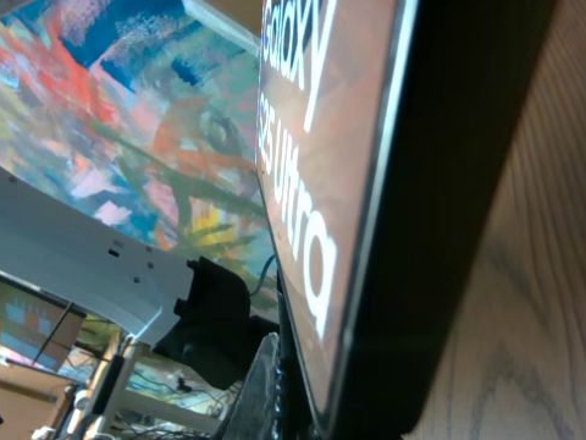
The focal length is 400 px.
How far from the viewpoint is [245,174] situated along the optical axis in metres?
1.043

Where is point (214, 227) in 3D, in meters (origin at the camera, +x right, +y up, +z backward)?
(-0.249, -0.025, -1.249)

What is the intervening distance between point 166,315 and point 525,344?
0.252 metres

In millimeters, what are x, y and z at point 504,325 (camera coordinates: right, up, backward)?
(137, -68, -257)

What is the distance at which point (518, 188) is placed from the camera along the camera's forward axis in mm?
296

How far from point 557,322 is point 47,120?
1156 millimetres

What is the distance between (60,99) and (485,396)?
106.5cm

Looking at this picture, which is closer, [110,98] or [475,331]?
[475,331]

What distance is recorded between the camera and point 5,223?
0.260 m

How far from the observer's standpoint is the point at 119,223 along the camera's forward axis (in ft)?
4.322

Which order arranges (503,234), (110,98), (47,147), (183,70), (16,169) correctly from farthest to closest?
(16,169)
(47,147)
(110,98)
(183,70)
(503,234)

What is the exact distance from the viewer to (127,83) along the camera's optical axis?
2.910ft

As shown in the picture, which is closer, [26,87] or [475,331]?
[475,331]

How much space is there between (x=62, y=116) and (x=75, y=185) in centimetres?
27.0

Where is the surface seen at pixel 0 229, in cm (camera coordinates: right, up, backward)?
(-19.4, -0.6, -25.8)

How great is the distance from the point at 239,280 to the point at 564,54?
0.328m

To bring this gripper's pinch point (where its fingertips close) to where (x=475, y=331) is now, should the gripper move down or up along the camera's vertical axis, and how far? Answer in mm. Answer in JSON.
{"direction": "down", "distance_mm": 43}

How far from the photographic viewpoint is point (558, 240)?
0.824 ft

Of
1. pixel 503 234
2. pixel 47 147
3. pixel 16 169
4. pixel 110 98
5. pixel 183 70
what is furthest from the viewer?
pixel 16 169

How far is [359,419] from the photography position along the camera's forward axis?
54 millimetres

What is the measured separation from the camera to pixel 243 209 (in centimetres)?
115.5

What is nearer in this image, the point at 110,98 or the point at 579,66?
the point at 579,66

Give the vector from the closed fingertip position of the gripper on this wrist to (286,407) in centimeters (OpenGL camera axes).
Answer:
(0.0, -0.1, 2.0)

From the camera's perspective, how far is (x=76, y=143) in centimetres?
106.1

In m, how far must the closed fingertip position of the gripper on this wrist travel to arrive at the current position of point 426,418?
0.228

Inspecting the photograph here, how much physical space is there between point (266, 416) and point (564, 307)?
23.0cm

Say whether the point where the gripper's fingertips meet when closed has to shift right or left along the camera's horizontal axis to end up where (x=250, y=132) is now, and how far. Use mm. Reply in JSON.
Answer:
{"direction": "left", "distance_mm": 98}
